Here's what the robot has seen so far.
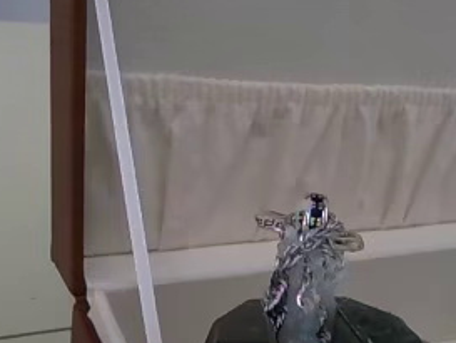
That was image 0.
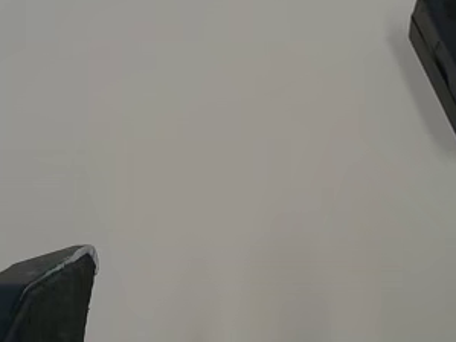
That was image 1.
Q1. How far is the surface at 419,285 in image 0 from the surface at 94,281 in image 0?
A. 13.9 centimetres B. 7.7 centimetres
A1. A

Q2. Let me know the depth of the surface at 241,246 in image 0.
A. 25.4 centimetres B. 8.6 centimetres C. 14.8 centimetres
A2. A

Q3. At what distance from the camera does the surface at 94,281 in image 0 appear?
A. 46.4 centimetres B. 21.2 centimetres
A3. B

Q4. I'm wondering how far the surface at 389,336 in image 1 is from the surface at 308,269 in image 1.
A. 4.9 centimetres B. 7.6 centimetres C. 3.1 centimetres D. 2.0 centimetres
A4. C

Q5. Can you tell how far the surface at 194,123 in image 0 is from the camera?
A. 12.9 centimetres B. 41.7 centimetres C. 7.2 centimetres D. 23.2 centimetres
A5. D

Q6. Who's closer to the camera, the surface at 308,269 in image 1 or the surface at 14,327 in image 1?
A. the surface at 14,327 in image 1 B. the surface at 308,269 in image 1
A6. A

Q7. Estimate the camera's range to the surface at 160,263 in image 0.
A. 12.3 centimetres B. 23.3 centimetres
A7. B

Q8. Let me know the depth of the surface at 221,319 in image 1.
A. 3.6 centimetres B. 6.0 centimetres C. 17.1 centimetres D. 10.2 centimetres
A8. C

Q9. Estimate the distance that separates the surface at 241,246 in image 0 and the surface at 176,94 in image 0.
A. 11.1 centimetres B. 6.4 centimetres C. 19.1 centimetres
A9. B

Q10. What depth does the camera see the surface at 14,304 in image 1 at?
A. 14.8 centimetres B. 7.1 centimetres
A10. B

